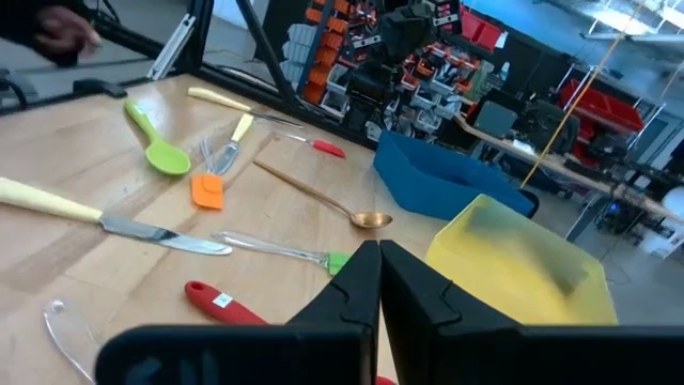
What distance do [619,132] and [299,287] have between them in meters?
4.829

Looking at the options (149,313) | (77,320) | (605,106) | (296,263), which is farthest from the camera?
(605,106)

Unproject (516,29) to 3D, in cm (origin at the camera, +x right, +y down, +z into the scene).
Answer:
(219.3, -209.2, 434.2)

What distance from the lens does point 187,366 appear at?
35mm

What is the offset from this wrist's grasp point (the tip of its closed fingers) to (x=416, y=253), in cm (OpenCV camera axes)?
(8.3, 5.9, 33.7)

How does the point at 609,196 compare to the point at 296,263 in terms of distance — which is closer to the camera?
the point at 296,263

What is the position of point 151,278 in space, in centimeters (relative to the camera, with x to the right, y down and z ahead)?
(-14.8, 6.5, 26.2)

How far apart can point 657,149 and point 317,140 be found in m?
5.522

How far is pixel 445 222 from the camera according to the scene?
1.860ft

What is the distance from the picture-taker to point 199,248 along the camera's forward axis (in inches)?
12.06

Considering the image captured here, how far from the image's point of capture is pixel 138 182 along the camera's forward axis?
13.80 inches

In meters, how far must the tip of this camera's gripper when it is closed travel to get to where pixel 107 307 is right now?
0.216

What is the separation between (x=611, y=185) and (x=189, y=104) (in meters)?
2.844

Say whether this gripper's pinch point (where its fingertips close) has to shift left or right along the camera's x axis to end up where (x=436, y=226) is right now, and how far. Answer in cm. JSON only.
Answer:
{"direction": "right", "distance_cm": 13.5}

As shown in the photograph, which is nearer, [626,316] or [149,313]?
[149,313]

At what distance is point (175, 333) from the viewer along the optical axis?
34 millimetres

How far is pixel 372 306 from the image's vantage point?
0.212ft

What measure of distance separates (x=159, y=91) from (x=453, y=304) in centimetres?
63.4

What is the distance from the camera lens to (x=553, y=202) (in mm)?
4058

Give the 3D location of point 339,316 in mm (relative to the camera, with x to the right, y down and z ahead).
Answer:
(-1, 21, 60)

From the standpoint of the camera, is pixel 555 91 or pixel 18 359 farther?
pixel 555 91

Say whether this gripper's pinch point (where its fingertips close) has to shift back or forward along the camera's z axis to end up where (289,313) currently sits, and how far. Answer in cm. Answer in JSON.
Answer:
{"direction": "forward", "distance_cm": 17.6}

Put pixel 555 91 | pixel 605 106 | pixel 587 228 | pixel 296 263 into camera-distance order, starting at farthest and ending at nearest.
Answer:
pixel 555 91
pixel 605 106
pixel 587 228
pixel 296 263

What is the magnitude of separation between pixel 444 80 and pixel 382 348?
218.8 cm

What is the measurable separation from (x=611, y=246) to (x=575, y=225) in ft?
3.402

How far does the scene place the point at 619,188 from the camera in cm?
244.9

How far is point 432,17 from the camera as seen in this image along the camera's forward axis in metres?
0.508
